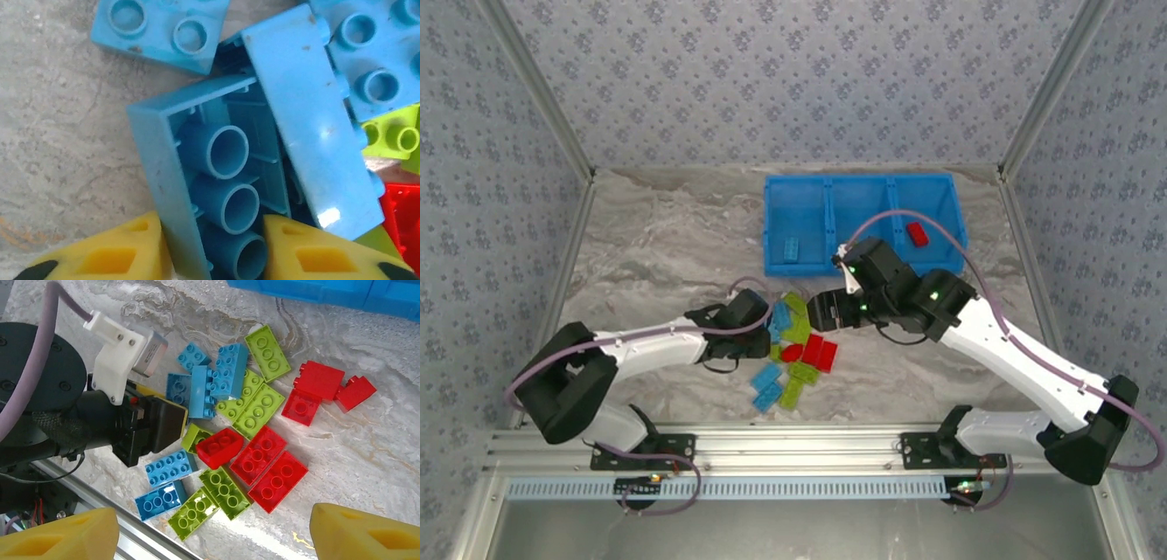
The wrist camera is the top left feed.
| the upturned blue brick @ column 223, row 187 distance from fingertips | 1.0 inches |
